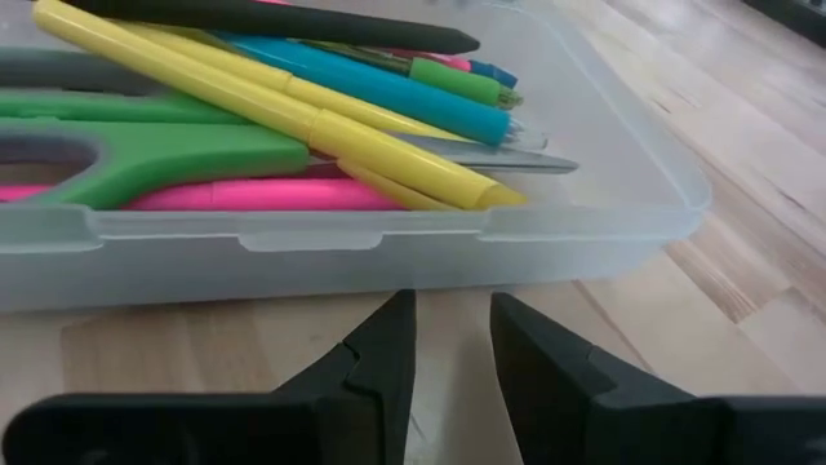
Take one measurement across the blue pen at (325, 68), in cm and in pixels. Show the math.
Real span ≈ 8.4 cm
Edge pixels: (219, 32), (508, 132)
Apparent span = √((508 - 219)² + (132 - 32)²) = 306 px
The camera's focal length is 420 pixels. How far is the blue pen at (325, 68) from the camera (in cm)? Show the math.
Distance = focal length × real span / apparent span = 420 × 8.4 / 306 = 11.5 cm
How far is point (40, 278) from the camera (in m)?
0.077
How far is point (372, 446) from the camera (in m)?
0.056
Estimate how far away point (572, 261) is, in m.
0.114
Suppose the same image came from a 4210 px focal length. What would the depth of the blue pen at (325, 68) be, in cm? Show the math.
Distance = focal length × real span / apparent span = 4210 × 8.4 / 306 = 115.6 cm
